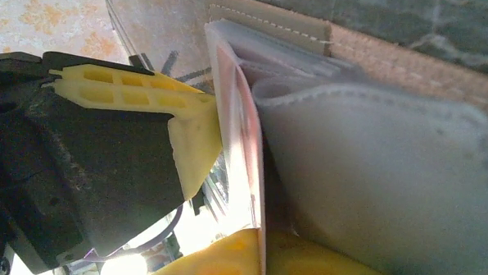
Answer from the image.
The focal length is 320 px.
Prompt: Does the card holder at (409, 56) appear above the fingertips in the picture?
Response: Yes.

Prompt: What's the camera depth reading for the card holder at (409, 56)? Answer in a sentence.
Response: Relative to the camera, the card holder at (409, 56) sits at a depth of 2 inches.

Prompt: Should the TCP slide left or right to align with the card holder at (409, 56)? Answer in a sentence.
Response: The side of the gripper that the card holder at (409, 56) is on is the right.

